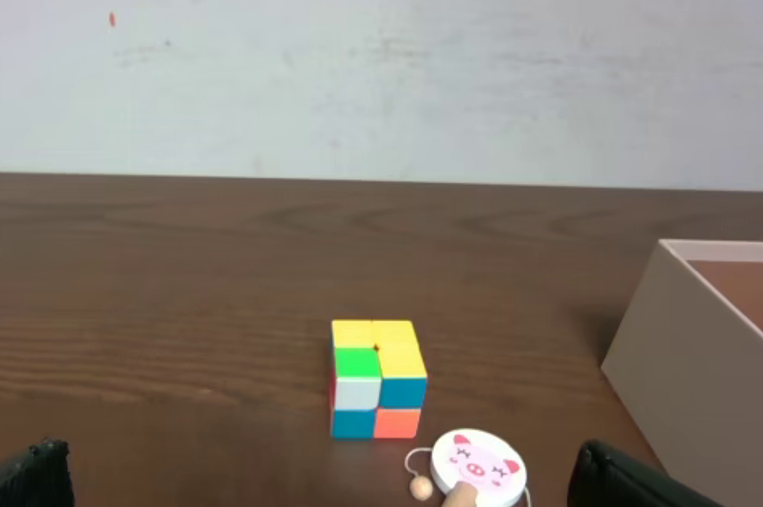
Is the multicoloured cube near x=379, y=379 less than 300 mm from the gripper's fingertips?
Yes
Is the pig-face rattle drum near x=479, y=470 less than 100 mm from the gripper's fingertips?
No
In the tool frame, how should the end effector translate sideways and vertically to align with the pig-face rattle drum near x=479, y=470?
Right: 88 mm / down: 138 mm
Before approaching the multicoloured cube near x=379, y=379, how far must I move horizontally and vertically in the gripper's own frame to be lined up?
Right: 35 mm / down: 96 mm
